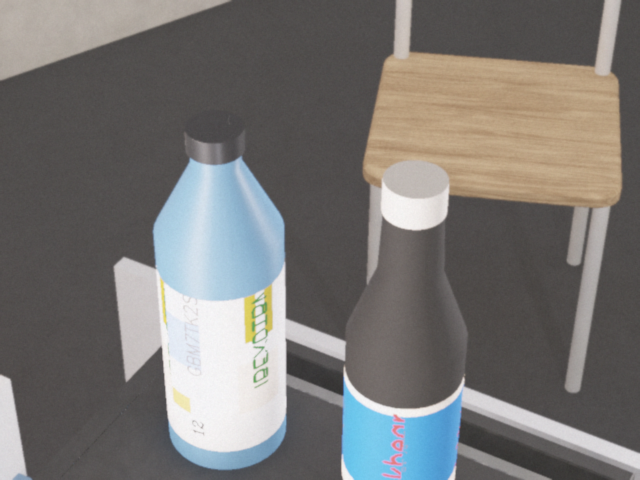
what depth is the bottle at pixel <222, 302> at
[feet]
Answer: 2.4 ft
what depth is point <326, 313> at
[feet]
Answer: 9.4 ft
what depth is point <275, 463> at
[feet]
Answer: 2.7 ft
what depth is point <448, 151> at
[feet]
Answer: 8.2 ft
what depth is point <347, 403> at
[feet]
Answer: 2.4 ft
